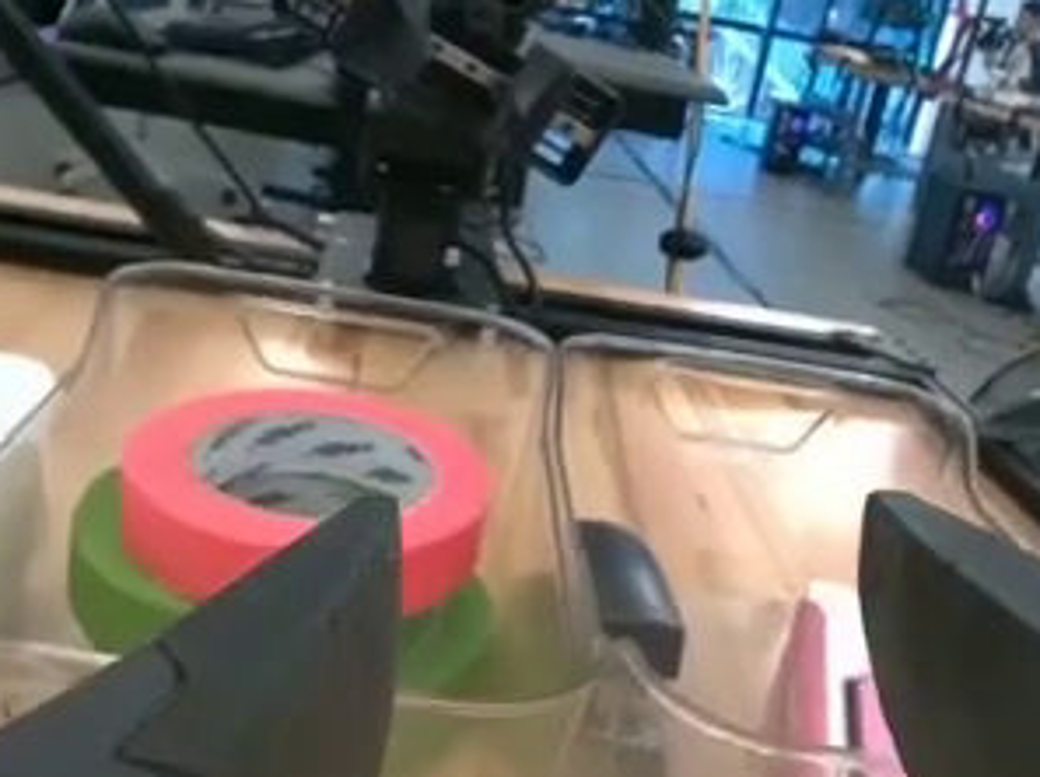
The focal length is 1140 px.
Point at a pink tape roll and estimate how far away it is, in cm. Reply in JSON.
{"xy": [250, 460], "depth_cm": 40.1}
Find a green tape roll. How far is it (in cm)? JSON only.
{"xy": [127, 607], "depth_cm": 33.1}
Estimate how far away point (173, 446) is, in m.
0.366
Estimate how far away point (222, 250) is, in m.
0.750
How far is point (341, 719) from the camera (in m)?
0.081
